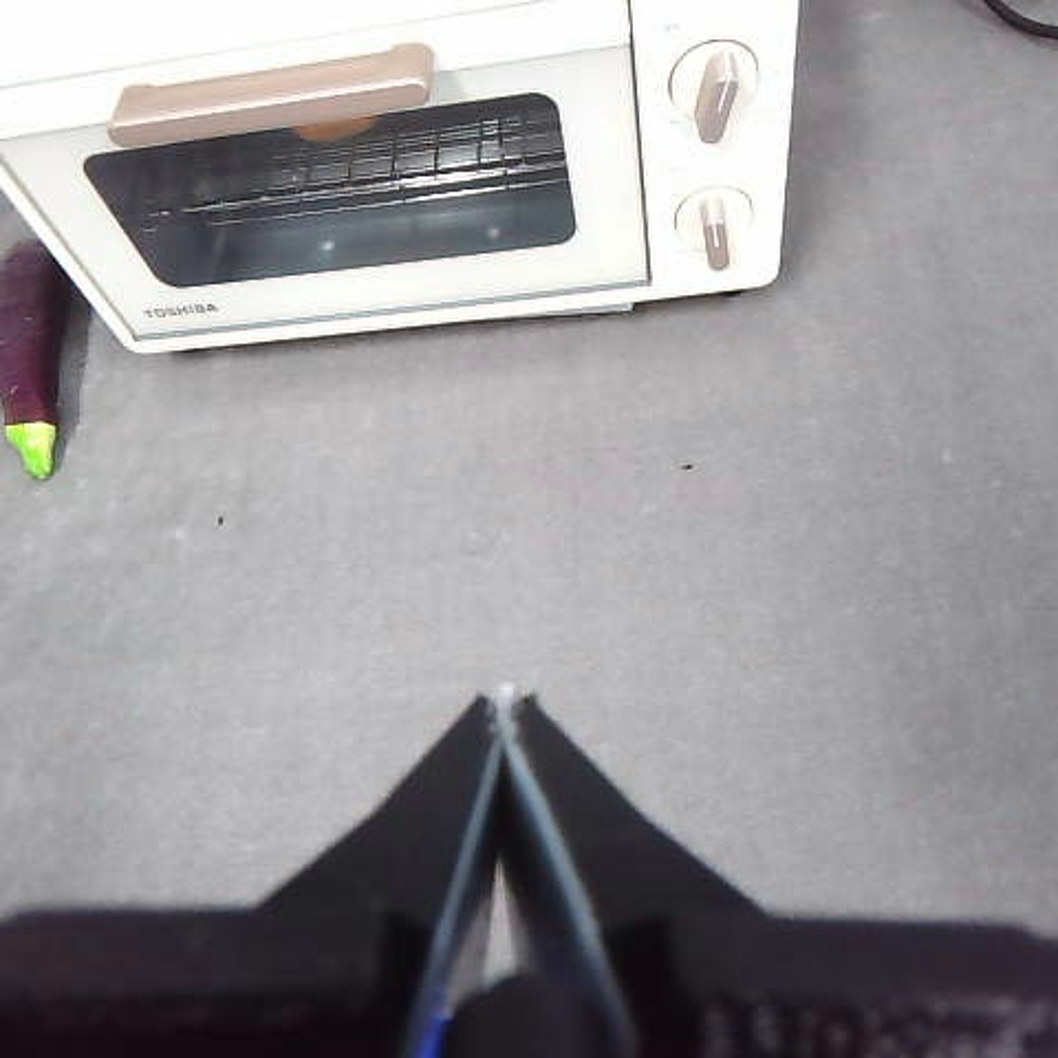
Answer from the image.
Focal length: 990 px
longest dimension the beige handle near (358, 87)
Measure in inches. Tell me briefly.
The longest measurement of the beige handle near (358, 87) is around 5.1 in.
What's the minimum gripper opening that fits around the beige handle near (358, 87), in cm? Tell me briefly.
The span of the beige handle near (358, 87) from edge to edge is 2.3 cm.
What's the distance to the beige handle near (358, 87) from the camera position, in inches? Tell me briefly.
Along the camera's viewing axis, the beige handle near (358, 87) is 15.3 in out.
